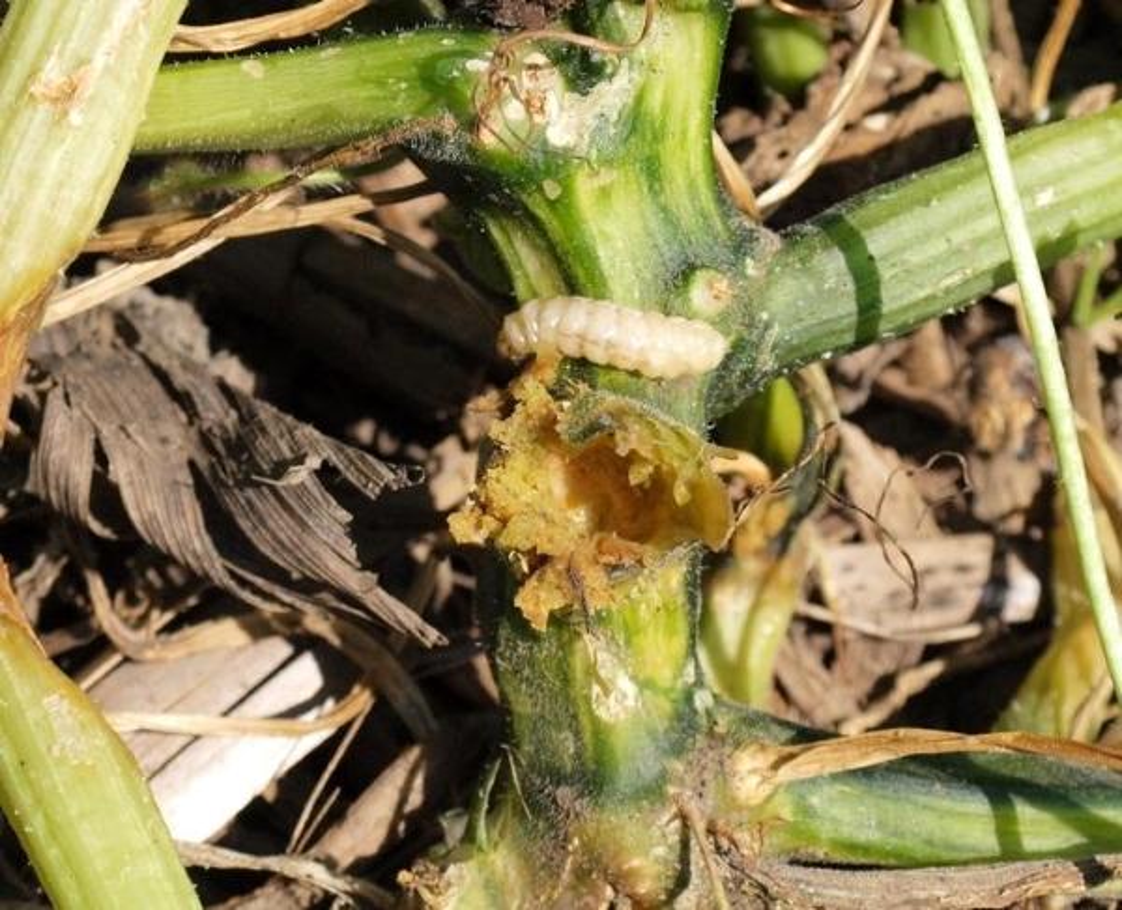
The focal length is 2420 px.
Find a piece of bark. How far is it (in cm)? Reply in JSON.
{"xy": [204, 468], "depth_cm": 28.2}
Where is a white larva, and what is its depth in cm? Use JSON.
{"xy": [614, 337], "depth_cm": 24.2}
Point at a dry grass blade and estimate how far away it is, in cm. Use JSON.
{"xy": [238, 227], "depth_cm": 27.5}
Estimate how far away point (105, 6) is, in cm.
23.0
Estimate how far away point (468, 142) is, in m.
0.241
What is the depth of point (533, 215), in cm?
24.6
